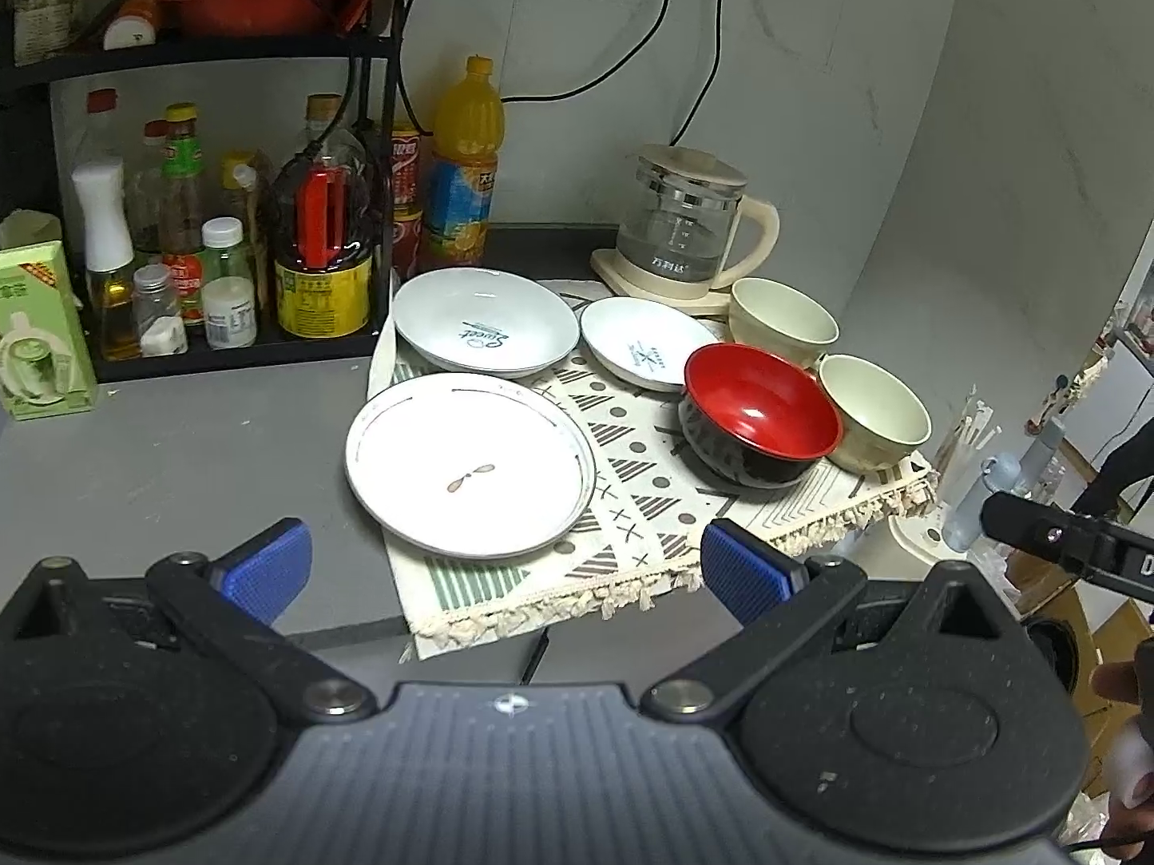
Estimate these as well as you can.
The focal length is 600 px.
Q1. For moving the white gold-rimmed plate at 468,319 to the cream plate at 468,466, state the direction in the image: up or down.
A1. Down.

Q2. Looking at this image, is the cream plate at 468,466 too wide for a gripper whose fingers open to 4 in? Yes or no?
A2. Yes.

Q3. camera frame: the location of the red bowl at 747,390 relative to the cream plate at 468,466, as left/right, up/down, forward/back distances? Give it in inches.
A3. 11 in right, 2 in up, 4 in forward.

